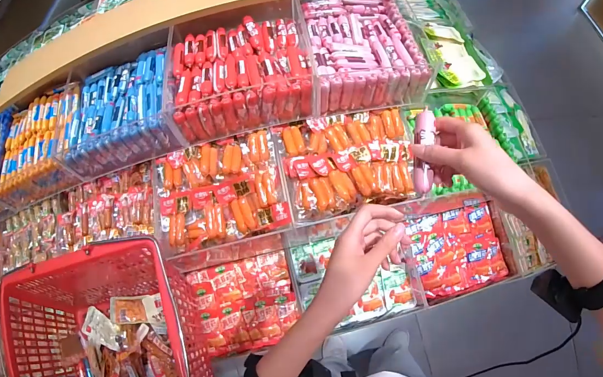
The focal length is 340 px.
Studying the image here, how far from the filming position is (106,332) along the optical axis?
0.679 m

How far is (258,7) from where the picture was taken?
0.683 m

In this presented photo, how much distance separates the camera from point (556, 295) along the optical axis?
25.0 centimetres

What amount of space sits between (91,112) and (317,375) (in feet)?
2.248

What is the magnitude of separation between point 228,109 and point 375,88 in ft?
0.914

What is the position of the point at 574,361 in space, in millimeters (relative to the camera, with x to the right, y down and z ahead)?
(753, 482, 621)

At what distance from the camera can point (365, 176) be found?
647 millimetres

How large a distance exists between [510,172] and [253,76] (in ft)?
1.555

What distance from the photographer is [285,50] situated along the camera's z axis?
62.7cm

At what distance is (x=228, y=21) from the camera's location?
666mm

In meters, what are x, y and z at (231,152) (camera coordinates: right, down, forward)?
(-0.142, -0.074, 0.674)

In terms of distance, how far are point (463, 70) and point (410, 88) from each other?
22.9 centimetres

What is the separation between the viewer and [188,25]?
2.162ft

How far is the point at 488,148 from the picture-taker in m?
0.267

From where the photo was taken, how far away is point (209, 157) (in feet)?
2.185

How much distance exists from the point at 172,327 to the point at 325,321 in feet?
0.886

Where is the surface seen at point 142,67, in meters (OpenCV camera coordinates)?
(-0.360, -0.267, 0.653)
